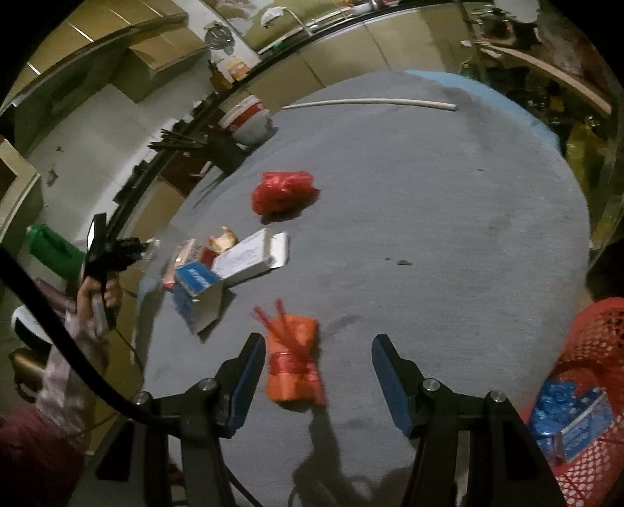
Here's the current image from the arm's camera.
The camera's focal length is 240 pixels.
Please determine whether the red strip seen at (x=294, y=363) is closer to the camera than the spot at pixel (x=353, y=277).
Yep.

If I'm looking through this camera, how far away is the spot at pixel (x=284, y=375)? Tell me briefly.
The spot at pixel (x=284, y=375) sits about 15.1 centimetres away.

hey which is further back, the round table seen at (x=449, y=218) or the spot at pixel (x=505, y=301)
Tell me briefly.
The round table seen at (x=449, y=218), it's more distant.

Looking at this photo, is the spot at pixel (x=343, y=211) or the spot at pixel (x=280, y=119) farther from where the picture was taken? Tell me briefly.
The spot at pixel (x=280, y=119).

